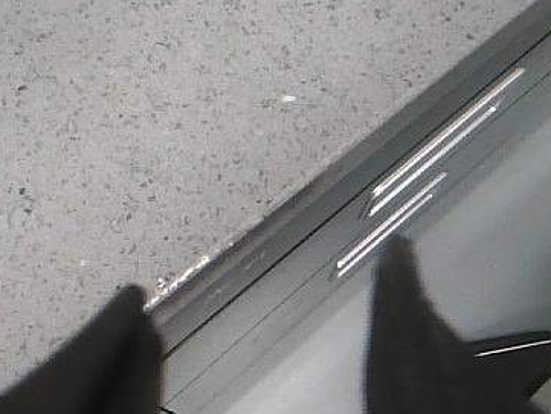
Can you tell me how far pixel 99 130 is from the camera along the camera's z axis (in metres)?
0.283

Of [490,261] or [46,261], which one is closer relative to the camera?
[46,261]

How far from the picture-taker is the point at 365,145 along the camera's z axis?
0.296m

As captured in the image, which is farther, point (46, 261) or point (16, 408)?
point (46, 261)

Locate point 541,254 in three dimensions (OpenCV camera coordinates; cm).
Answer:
(40.4, 7.1, 114.7)

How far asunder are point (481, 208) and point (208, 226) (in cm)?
95.4

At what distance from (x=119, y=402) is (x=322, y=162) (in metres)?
0.188

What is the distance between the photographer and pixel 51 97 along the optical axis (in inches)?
11.29

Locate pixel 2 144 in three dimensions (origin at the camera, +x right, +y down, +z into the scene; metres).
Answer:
(-0.102, -0.023, 0.281)

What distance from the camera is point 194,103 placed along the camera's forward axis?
11.34 inches

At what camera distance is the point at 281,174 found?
0.280 meters

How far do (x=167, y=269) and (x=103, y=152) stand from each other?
0.170 ft

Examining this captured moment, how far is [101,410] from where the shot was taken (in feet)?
0.312

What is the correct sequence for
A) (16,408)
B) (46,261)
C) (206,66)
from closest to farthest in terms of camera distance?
(16,408) < (46,261) < (206,66)

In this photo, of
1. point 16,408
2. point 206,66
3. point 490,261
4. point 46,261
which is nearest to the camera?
point 16,408

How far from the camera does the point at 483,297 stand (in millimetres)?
1127

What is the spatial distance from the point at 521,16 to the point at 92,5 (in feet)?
0.578

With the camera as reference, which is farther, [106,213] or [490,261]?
[490,261]

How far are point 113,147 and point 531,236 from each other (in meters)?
0.987

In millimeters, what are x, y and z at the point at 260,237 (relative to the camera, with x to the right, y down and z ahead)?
(-6, 12, 290)

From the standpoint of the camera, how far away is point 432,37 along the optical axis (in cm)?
29.9

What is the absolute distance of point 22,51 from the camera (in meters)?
0.292
